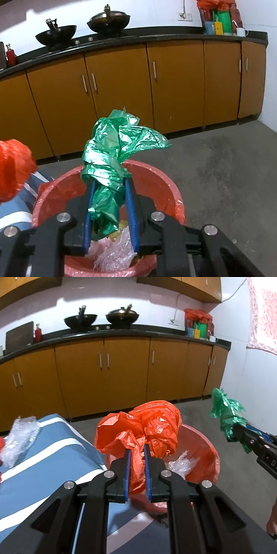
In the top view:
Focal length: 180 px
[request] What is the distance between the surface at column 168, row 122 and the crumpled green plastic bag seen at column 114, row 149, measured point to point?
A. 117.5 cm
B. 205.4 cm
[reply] A
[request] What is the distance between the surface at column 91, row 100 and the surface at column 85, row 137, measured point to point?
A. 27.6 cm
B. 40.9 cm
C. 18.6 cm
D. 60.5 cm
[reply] A
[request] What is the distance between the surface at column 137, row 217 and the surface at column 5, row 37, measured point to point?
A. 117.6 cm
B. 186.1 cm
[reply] B
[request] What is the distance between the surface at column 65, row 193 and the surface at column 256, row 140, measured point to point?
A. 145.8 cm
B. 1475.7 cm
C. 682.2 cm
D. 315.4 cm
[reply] A
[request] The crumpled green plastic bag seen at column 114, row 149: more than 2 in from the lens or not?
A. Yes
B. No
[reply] A
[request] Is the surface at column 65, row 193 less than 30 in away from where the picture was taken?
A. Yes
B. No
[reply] A
